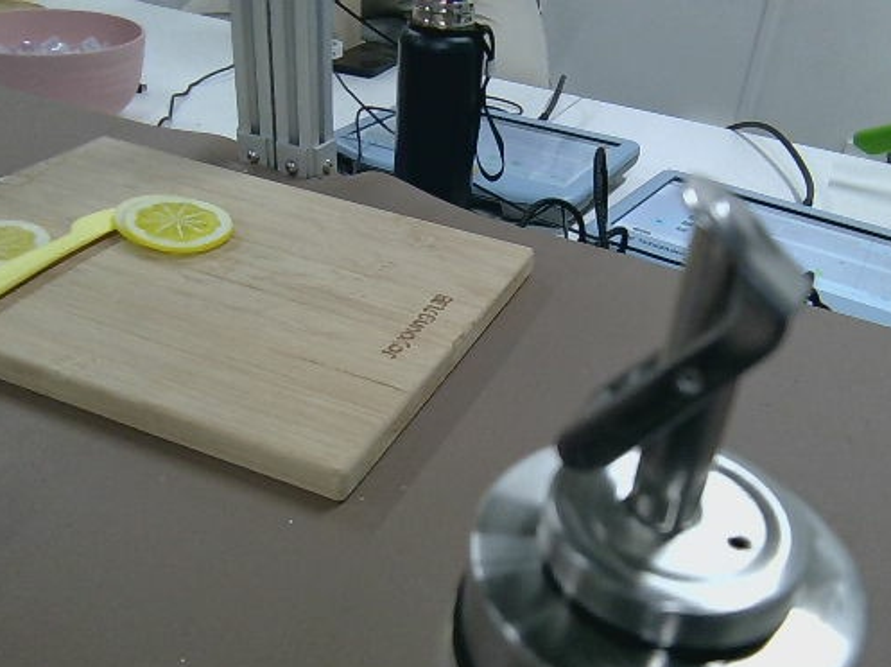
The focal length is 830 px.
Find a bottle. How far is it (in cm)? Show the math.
Pixel: (440, 43)
Endpoints: (399, 96), (481, 104)
Apparent size = sqrt((481 - 399)**2 + (104 - 96)**2) = 82 px
Actual size ~ 6.8 cm
Depth = focal length * actual size / apparent size = 830 * 6.8 / 82 = 68.8 cm
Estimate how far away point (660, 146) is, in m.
1.051
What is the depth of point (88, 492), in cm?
33.4
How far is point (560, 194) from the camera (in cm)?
81.2
